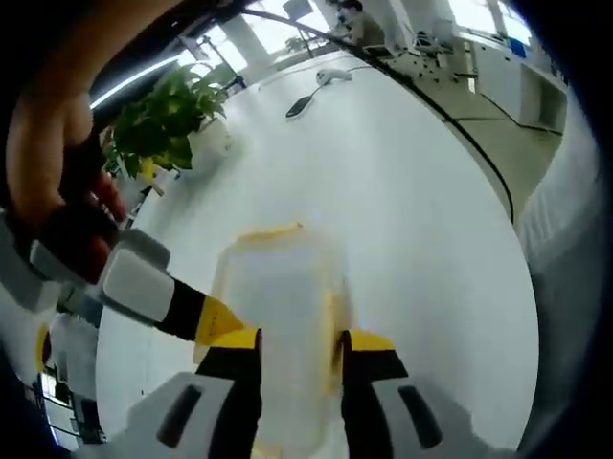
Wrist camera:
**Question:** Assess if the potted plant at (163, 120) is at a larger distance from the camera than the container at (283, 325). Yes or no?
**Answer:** yes

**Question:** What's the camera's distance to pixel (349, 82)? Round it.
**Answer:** 48 cm

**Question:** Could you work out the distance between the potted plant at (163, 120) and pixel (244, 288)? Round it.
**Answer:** 40 cm

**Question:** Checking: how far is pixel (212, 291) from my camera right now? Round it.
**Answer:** 26 cm

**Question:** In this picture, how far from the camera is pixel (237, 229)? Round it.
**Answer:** 31 cm

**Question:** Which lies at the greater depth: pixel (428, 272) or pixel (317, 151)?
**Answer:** pixel (317, 151)

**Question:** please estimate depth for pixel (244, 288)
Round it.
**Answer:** 24 cm

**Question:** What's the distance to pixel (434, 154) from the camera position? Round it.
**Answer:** 22 cm

